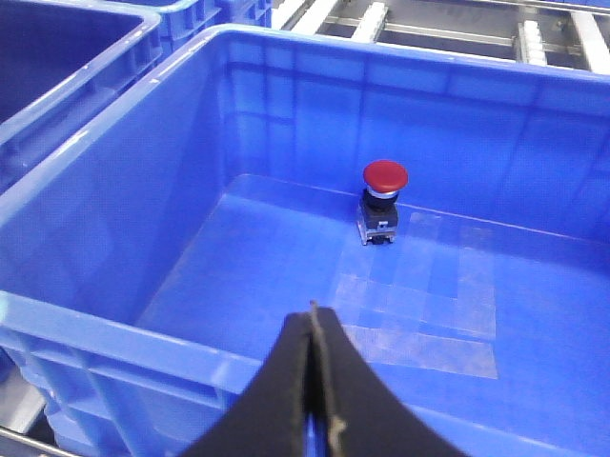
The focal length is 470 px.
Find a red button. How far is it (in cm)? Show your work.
Pixel: (386, 176)
Edge pixels: (363, 176), (407, 176)
Size in pixels = 407 - 363 = 44 px
Physical size ≈ 3.5 cm
Depth = focal length · physical size / size in pixels = 470 · 3.5 / 44 = 37.4 cm
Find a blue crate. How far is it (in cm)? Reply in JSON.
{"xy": [189, 221], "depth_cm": 41.0}
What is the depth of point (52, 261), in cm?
26.5
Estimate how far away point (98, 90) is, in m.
0.349
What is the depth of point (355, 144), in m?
0.425
